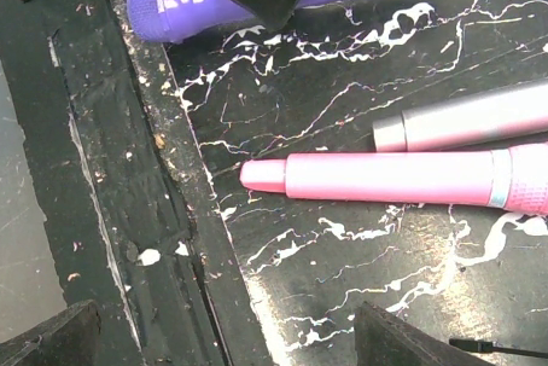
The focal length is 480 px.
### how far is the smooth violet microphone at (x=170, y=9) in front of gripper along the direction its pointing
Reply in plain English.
In the gripper's forward direction, the gap from the tips to the smooth violet microphone at (x=170, y=9) measures 10.9in.

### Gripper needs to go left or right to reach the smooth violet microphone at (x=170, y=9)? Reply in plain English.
The smooth violet microphone at (x=170, y=9) lies to the gripper's left.

